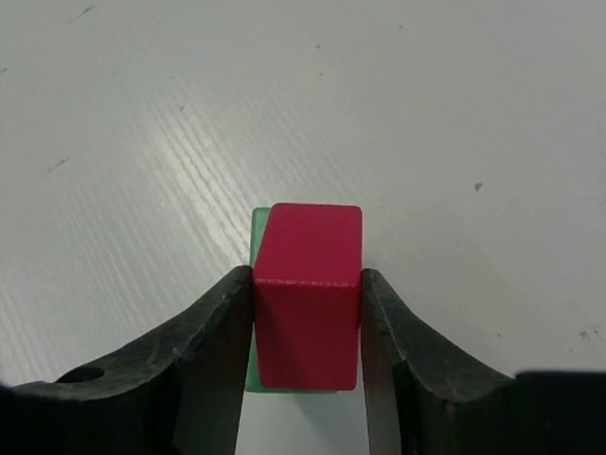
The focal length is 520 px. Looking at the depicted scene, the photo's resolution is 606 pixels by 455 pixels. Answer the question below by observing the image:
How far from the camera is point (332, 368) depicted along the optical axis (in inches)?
6.27

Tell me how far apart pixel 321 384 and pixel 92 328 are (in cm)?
13.2

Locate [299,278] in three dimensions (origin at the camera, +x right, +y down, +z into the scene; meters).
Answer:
(-0.001, 0.014, 0.144)

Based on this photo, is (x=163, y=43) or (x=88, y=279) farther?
(x=163, y=43)

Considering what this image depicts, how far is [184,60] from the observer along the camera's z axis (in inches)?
10.72

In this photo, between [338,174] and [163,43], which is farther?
[163,43]

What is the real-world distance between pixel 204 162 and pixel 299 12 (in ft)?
0.311

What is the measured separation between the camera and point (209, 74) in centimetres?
27.0

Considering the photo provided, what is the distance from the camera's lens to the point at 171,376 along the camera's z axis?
76mm

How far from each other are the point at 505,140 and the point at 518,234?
0.047m

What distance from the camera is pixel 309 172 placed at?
25.5 cm

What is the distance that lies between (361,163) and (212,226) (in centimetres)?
7.8

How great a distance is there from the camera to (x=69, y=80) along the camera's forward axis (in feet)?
0.899

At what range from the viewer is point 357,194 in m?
0.251

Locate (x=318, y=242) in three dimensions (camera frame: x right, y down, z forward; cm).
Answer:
(0.5, 0.4, 15.7)

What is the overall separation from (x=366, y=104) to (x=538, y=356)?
14.4 centimetres

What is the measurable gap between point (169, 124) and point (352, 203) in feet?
0.329

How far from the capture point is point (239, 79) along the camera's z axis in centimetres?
26.8

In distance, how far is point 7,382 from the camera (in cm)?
24.4

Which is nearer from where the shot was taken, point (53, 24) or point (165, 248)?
point (165, 248)

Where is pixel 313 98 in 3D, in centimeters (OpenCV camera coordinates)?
(0.6, -6.5, 26.3)
